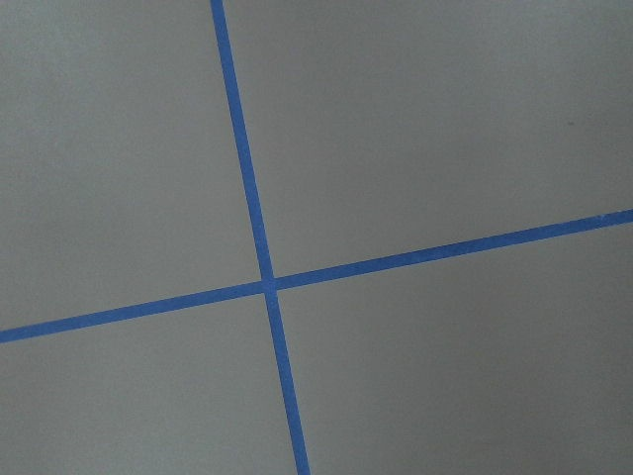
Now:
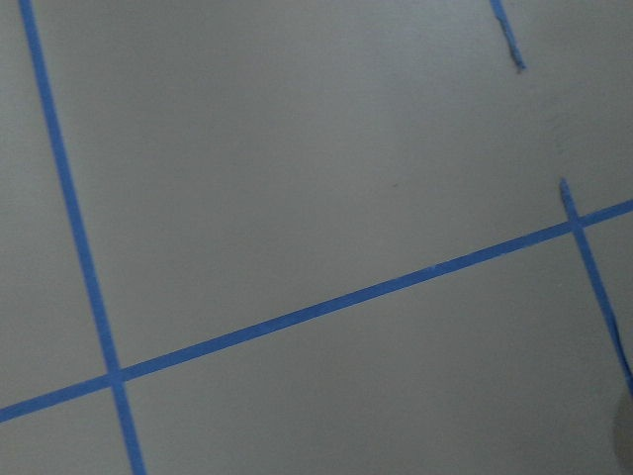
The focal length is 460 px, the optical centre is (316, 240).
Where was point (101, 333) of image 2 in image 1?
[258, 242]
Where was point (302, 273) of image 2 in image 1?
[460, 207]
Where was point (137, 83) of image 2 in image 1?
out of view
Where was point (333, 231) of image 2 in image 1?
[499, 166]
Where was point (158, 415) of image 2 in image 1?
[306, 326]
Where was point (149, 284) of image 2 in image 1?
[308, 200]
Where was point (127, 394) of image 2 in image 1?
[278, 301]
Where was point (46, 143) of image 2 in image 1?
[220, 50]
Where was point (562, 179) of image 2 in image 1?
out of view
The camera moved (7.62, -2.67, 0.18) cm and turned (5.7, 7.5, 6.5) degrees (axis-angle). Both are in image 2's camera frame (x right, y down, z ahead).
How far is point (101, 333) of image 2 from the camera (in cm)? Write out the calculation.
In image 1: (258, 242)
Lens distortion: small
Without the rotation = (258, 242) rotated by (-5.7, -7.5, -6.5) degrees = (198, 299)
Disparity in x = 198 - 101 = 97 px
Pixels from centre = 198 - 316 = -118 px
Depth = (focal length · move right - pixels from centre · move ahead) / disparity = (460 · 7.62 - (-118) · 0.18) / 97 = (3505.2 - (-21.24)) / 97 = 3526.44 / 97 = 36.4 cm
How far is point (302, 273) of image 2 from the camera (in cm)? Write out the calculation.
In image 1: (460, 207)
Lens distortion: small
Without the rotation = (460, 207) rotated by (-5.7, -7.5, -6.5) degrees = (394, 241)
Disparity in x = 394 - 302 = 92 px
Pixels from centre = 394 - 316 = 78 px
Depth = (focal length · move right - pixels from centre · move ahead) / disparity = (460 · 7.62 - 78 · 0.18) / 92 = (3505.2 - 14.04) / 92 = 3491.16 / 92 = 37.9 cm
